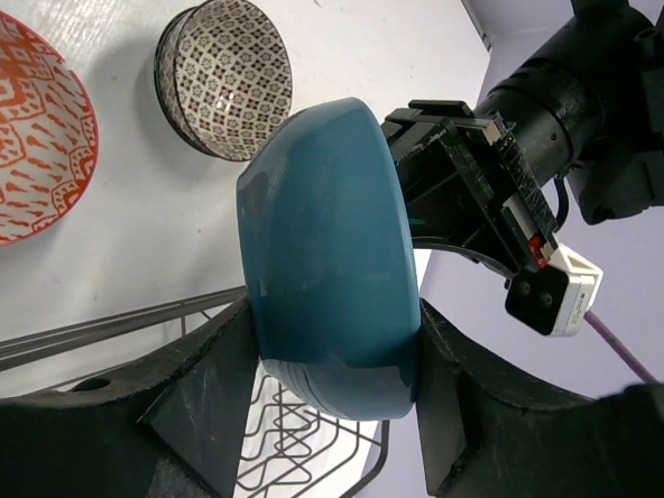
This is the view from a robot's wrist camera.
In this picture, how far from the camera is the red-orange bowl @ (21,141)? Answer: approximately 25.8 cm
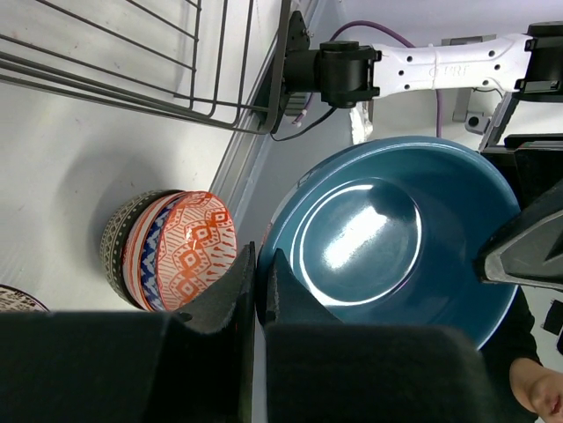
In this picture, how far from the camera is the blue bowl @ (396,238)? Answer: approximately 17.7 cm
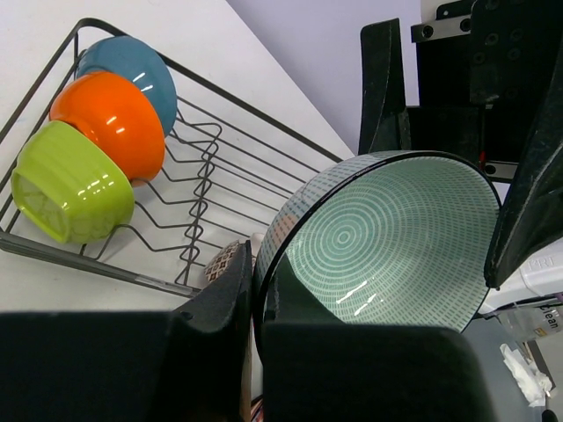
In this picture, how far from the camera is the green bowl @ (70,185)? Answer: approximately 26.0 cm
